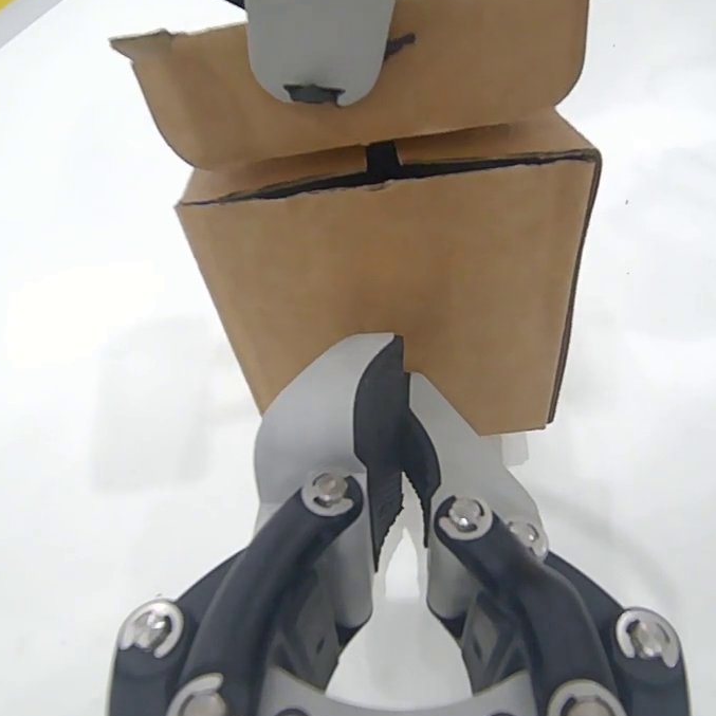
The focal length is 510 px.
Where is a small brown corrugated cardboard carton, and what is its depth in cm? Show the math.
Position in the image: (425, 212)
Edges: (194, 256), (596, 188)
Size in the image = √((596 - 194)² + (256 - 188)²) = 408 px
Physical size ≈ 8.8 cm
Distance from the camera = focal length · physical size / size in the image = 510 · 8.8 / 408 = 11.0 cm
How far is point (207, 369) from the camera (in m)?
0.194
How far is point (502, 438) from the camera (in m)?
0.179
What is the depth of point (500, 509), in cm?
8.8
